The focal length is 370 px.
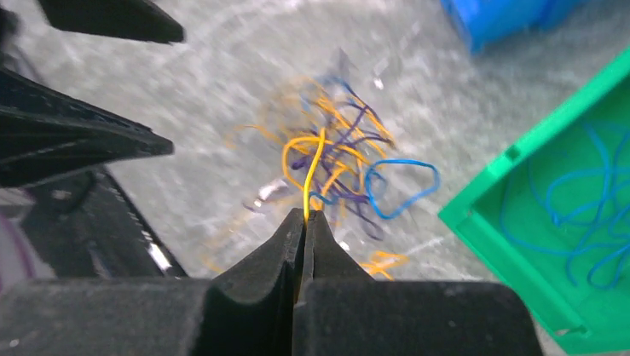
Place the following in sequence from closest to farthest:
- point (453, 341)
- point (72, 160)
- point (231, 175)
point (453, 341), point (72, 160), point (231, 175)

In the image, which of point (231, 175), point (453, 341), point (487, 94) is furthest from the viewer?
point (231, 175)

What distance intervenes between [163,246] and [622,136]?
1.320 feet

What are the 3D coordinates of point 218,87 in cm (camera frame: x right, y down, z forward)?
(-9.7, -9.1, 37.1)

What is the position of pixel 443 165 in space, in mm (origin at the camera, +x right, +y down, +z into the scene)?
(104, -10, 296)

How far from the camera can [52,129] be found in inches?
6.24

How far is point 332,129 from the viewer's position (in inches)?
12.94

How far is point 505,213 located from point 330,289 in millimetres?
282

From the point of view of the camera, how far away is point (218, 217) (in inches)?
14.09

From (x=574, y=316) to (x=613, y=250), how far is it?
6.7 centimetres

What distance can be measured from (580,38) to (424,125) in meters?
0.131

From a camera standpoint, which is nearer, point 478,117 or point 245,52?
point 478,117

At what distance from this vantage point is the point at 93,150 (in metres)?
0.178

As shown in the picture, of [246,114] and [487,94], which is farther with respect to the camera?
[246,114]

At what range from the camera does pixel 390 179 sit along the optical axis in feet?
1.011

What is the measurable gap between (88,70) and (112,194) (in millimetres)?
156

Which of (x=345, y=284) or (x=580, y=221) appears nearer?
(x=345, y=284)

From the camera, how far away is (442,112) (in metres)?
0.300

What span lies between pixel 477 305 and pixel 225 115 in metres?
0.357

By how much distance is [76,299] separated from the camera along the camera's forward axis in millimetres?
33

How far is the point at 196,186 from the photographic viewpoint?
1.211ft

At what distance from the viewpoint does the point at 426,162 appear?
30.0 cm

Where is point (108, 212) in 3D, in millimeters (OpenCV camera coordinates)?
(-222, 37, 400)
